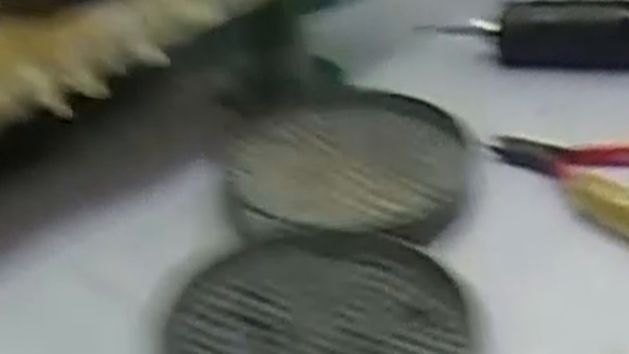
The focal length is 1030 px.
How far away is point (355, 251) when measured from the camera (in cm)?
40.4

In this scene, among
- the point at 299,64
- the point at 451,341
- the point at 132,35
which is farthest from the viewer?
the point at 299,64

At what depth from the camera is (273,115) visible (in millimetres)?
493

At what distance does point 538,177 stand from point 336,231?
4.04 inches

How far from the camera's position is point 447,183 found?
1.478 ft

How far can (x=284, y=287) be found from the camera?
1.274ft

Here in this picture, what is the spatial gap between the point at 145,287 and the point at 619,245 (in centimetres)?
18.9

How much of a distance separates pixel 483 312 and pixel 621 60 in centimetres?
23.3

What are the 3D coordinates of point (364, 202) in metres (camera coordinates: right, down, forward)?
(0.021, 0.011, 0.429)

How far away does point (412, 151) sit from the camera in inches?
18.29

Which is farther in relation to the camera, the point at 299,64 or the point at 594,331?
the point at 299,64

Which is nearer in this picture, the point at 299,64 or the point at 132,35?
the point at 132,35

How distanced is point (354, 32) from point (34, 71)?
249 millimetres

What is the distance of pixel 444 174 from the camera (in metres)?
0.46

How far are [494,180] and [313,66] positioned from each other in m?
0.13

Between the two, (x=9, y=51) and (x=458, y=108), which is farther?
(x=458, y=108)

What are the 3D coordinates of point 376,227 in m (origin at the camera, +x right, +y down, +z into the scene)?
(0.025, 0.020, 0.413)

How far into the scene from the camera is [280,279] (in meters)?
0.39

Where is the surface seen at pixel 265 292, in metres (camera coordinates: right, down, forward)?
(-0.018, 0.043, 0.386)

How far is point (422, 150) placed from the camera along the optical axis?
0.47 metres

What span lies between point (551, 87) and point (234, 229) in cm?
22.7

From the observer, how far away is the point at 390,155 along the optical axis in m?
0.46

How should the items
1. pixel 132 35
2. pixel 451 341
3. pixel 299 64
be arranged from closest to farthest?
1. pixel 451 341
2. pixel 132 35
3. pixel 299 64
